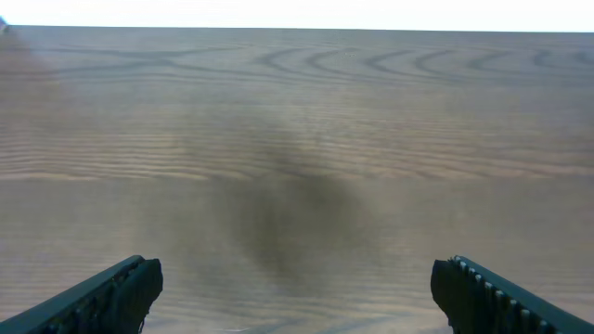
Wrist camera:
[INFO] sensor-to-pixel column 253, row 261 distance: 37.5 centimeters.
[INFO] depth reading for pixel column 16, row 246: 37.7 centimeters.
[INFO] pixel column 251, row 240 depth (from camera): 38.8 centimeters.
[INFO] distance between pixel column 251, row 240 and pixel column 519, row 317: 34.8 centimeters.
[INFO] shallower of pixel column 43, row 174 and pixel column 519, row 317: Pixel column 519, row 317.
